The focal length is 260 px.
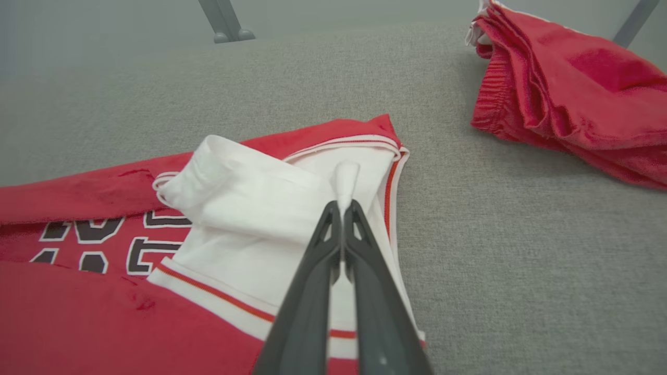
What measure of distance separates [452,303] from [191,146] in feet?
0.770

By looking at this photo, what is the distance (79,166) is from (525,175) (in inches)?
14.95

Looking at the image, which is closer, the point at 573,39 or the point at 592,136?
the point at 592,136

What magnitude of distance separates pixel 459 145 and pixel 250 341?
0.192 meters

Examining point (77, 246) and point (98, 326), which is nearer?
point (98, 326)

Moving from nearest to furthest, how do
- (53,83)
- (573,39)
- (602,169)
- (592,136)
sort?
1. (592,136)
2. (602,169)
3. (573,39)
4. (53,83)

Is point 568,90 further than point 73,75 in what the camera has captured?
No

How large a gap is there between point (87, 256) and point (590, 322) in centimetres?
32.7

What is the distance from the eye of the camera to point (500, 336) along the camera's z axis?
0.135 m

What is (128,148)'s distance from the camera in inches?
9.36

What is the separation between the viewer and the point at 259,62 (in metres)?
0.294

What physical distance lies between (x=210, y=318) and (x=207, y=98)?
213mm

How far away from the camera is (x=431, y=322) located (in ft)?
0.465

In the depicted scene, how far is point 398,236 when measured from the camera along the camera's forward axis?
16.6 cm

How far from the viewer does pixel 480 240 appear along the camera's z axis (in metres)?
0.160

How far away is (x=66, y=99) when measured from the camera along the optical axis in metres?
0.312

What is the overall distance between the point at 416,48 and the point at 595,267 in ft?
0.812

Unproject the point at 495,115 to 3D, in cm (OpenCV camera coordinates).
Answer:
(11.3, -5.0, 17.6)

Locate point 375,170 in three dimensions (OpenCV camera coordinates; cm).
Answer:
(2.5, -1.0, 14.9)

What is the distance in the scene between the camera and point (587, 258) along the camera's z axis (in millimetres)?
149

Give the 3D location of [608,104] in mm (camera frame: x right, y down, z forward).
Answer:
(183, -56, 161)

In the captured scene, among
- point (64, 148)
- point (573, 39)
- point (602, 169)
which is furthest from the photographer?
point (64, 148)

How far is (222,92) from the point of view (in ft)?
0.870
